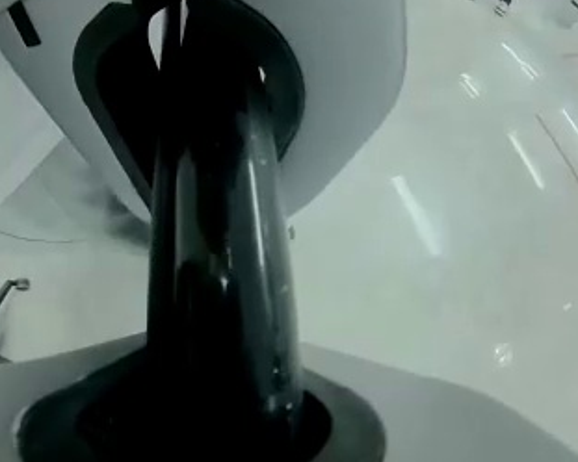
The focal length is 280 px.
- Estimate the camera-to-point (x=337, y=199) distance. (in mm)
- Roughly 1164 millimetres
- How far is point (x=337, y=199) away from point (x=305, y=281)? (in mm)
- Roughly 356 millimetres
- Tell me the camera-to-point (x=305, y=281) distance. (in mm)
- Roughly 1052 millimetres
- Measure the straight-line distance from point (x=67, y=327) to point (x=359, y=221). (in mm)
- Roughly 1252 millimetres
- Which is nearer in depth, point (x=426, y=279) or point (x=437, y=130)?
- Point (x=426, y=279)
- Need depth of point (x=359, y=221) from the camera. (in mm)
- Roughly 1146 millimetres
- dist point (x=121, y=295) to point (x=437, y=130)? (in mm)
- Roughly 1623 millimetres
